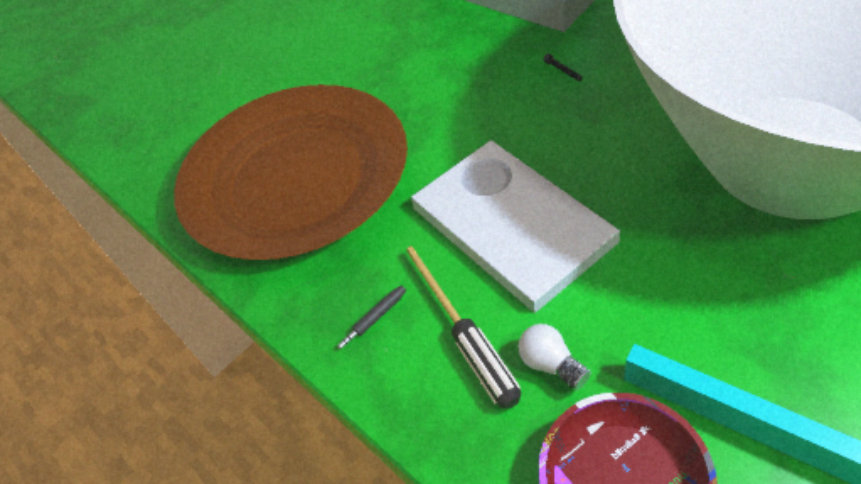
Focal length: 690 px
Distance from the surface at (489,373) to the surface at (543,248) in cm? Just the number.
9
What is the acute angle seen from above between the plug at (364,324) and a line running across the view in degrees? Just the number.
45
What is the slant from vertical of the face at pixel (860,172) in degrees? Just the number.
24
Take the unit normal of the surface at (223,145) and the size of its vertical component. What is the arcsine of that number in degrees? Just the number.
66
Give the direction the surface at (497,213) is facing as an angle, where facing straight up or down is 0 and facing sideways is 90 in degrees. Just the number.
0
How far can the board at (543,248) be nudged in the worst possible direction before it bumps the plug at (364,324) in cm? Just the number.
5
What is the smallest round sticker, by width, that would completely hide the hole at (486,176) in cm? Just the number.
4
